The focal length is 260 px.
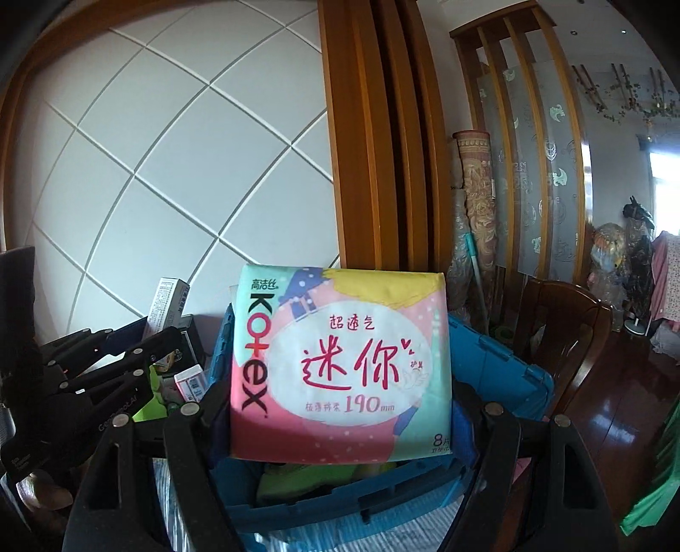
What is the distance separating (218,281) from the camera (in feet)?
2.911

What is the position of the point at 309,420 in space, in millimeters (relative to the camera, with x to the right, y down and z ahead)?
(-10, 43, 77)

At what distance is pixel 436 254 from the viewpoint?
1.051m

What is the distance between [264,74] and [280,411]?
1.096 meters

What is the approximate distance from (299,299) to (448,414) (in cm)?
6.8

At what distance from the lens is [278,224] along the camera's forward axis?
0.918m

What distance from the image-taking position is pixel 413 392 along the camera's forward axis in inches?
3.24

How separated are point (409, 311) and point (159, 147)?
101.0 cm

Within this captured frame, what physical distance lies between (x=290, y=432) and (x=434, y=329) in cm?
6.3

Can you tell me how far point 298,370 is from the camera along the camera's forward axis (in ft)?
0.266

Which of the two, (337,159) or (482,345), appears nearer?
(482,345)

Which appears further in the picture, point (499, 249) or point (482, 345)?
point (499, 249)

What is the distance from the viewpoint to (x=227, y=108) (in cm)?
71.7

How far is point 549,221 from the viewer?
3.095 ft

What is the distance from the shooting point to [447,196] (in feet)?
3.254

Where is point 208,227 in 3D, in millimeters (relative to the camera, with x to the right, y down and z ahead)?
(-460, -210, 825)

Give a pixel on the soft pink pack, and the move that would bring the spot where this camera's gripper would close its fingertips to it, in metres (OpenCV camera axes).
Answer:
(340, 365), offset (-0.001, -0.011, -0.047)

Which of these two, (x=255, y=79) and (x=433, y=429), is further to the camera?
(x=255, y=79)
